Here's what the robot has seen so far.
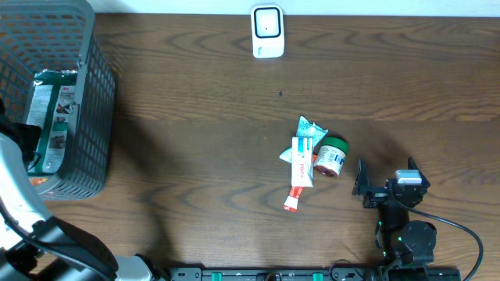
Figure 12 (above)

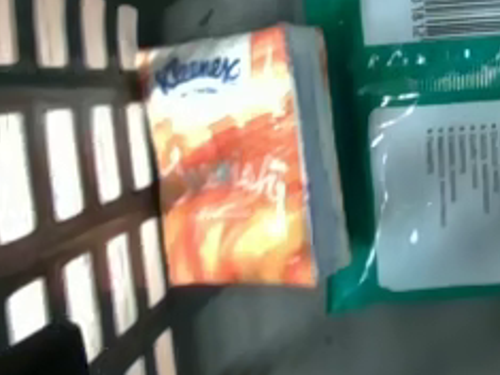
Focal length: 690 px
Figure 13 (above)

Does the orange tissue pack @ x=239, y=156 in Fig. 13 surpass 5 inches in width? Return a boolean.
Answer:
false
